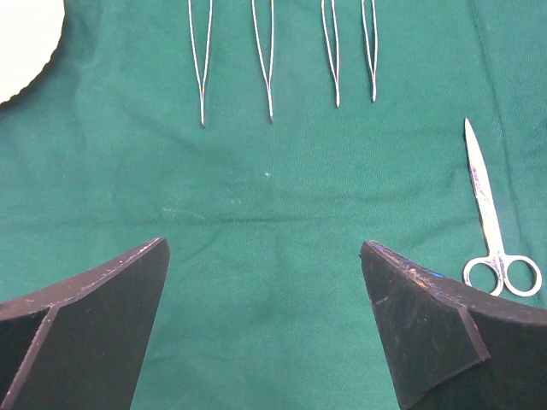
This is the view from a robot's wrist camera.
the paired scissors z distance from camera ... 234mm
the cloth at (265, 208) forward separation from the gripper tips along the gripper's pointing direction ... 75mm
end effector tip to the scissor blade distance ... 194mm
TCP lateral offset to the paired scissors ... 165mm right
